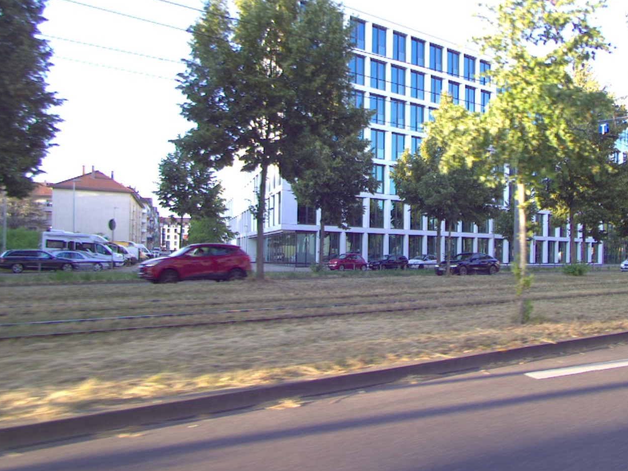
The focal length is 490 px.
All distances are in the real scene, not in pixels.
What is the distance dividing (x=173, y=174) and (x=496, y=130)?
21.3 m

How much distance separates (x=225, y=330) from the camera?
8024 millimetres

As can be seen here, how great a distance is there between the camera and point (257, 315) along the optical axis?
962 centimetres

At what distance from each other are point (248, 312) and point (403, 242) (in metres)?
43.4

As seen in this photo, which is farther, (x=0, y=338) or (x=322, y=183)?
(x=322, y=183)

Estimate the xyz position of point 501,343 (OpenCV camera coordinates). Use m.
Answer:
(2.49, 1.37, 6.39)

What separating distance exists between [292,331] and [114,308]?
16.0 ft

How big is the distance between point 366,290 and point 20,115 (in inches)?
428

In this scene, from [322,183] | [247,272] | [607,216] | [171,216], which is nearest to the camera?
[247,272]

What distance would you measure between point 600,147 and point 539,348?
23.6 meters

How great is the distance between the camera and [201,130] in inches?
649

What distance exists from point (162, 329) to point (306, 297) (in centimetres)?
566

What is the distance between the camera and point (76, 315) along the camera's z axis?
9576mm

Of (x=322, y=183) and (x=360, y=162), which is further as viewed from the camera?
(x=360, y=162)

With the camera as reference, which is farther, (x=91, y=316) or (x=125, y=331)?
(x=91, y=316)

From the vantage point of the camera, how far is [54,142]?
1470 centimetres

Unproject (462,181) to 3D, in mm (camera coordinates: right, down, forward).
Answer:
(6787, -2353, 22218)

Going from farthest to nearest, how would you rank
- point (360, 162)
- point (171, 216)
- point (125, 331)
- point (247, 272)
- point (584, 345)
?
1. point (360, 162)
2. point (171, 216)
3. point (247, 272)
4. point (125, 331)
5. point (584, 345)

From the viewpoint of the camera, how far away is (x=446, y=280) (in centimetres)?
1968

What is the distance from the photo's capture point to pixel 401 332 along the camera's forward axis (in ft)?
23.6

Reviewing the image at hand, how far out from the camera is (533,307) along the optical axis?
405 inches

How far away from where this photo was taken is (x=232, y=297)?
1308cm

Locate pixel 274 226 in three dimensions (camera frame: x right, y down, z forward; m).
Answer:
(-3.76, -0.81, 47.76)
